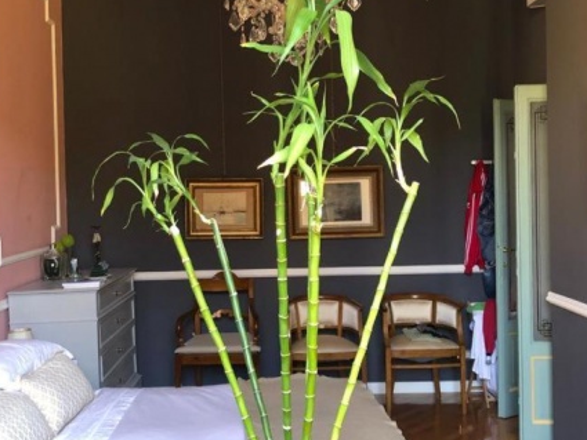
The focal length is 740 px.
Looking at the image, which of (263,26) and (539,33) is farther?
(539,33)

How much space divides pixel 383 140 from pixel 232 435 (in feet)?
5.78

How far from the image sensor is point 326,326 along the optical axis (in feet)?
17.6

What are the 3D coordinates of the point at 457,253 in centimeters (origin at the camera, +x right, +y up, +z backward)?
(123, -25, -555)

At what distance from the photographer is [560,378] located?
3901mm

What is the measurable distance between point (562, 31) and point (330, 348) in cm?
242

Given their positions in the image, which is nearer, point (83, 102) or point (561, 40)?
point (561, 40)

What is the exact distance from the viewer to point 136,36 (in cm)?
543

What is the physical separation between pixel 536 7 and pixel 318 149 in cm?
471

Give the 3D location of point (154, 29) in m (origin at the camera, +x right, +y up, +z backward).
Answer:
(-1.04, 1.42, -5.43)

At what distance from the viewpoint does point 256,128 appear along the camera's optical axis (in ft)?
18.0

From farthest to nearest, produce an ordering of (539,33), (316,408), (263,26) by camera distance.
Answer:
(539,33), (263,26), (316,408)

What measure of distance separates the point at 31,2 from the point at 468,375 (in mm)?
4040

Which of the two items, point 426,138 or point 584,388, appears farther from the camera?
point 426,138

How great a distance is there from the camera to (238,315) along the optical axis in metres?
1.32

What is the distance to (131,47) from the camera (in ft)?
17.8

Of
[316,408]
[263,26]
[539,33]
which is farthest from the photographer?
[539,33]

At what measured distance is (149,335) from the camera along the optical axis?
5492mm

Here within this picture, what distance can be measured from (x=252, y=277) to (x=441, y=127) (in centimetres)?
181

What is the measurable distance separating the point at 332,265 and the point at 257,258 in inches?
22.1

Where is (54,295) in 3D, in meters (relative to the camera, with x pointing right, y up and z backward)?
(-1.35, -0.43, -4.11)

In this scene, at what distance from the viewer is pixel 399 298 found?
5354mm

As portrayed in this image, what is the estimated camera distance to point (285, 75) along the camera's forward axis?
5.46m
